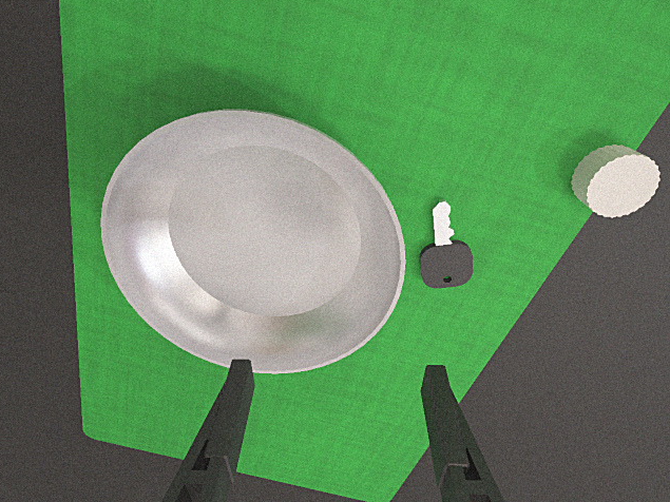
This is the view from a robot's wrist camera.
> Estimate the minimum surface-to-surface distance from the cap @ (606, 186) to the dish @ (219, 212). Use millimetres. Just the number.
72
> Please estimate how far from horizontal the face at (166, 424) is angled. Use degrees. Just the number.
0
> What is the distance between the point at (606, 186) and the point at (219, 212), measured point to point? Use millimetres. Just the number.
158
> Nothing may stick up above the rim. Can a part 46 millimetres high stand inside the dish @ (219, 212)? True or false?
false
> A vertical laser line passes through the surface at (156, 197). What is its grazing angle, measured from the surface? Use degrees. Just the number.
53
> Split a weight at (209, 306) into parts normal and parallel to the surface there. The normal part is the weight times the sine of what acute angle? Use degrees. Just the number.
55
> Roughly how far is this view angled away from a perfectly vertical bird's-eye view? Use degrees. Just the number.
31
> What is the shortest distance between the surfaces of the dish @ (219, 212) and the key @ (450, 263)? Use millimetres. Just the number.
17
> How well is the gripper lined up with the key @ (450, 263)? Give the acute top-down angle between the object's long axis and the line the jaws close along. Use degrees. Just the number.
78
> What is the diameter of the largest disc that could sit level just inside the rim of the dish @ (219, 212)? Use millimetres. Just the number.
122
